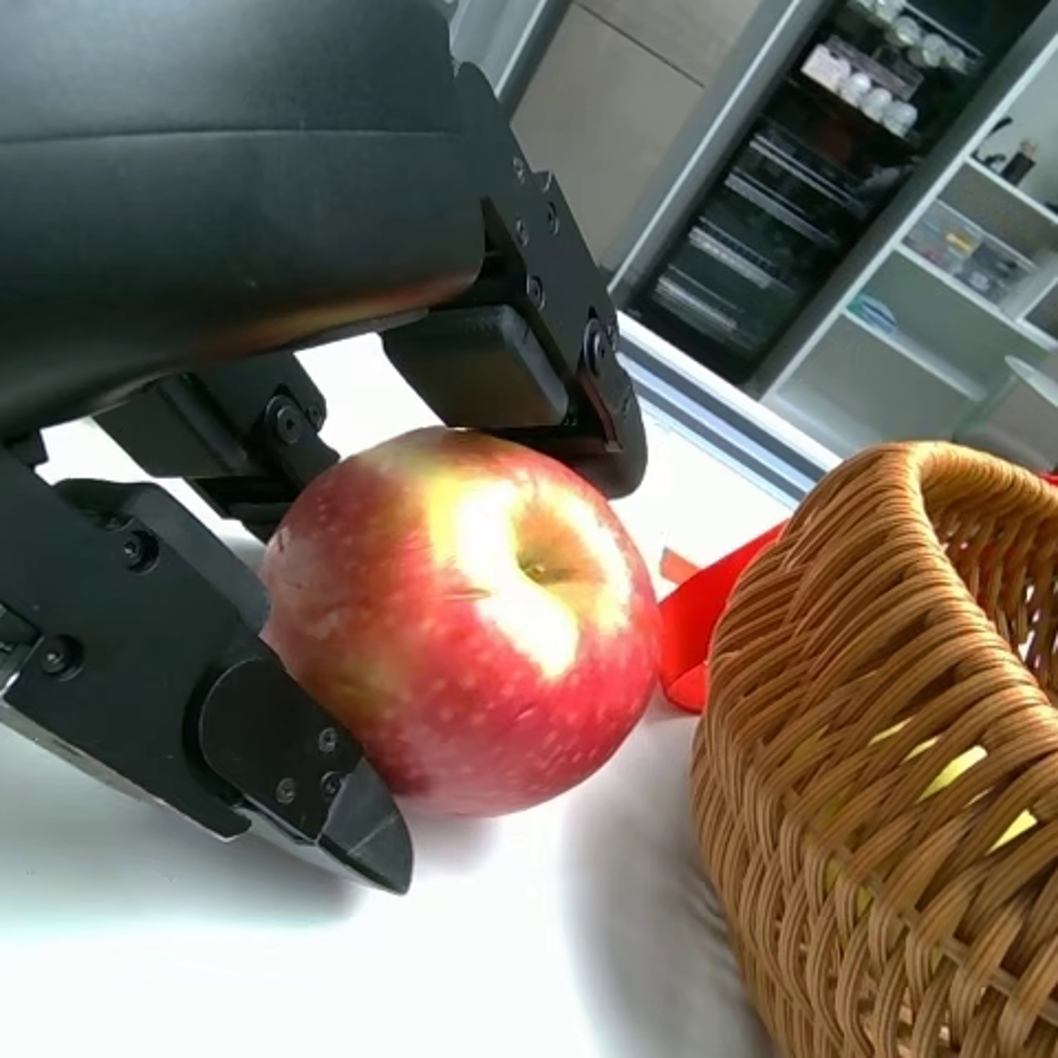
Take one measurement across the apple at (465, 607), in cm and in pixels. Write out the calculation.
Physical size: about 6.6 cm
Opposite edges: (342, 464), (601, 764)
Apparent size = sqrt((601 - 342)^2 + (764 - 464)^2) = 396 px
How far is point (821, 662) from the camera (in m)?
0.16
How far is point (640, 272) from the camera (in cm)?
320.8
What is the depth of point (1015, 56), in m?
2.82
